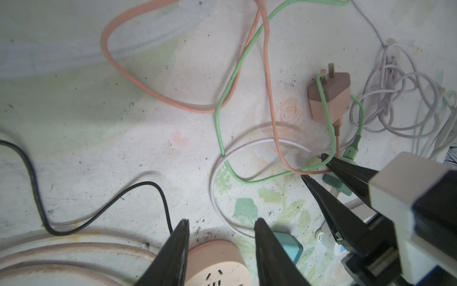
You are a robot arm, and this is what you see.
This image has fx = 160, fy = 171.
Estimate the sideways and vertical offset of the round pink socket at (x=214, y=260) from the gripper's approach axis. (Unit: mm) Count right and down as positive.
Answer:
[-7, 102]
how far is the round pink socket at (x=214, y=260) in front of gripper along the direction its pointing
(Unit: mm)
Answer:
39
